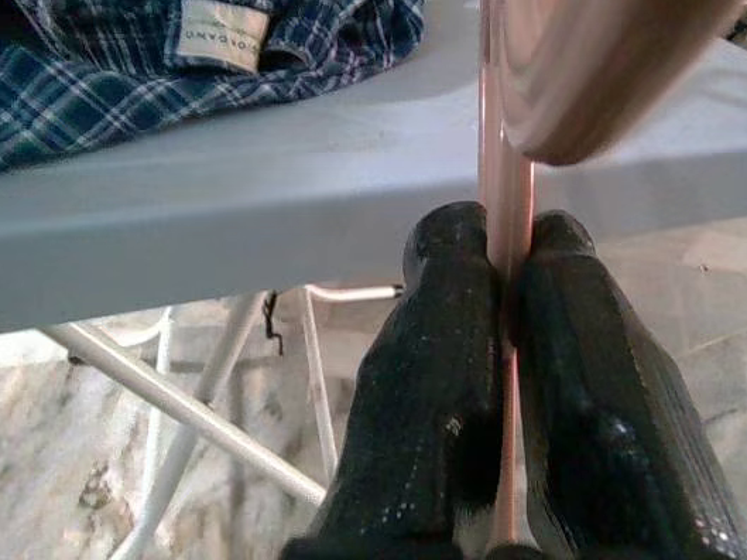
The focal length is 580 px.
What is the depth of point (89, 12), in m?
0.214
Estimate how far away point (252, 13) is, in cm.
22.3
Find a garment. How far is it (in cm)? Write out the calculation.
Location: (178, 0)
Edges: (31, 26), (422, 26)
Apparent span = 422 − 31 = 391 px
Physical span ≈ 15.4 cm
Depth = focal length × physical span / apparent span = 580 × 15.4 / 391 = 22.8 cm
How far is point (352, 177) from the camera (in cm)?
20.0
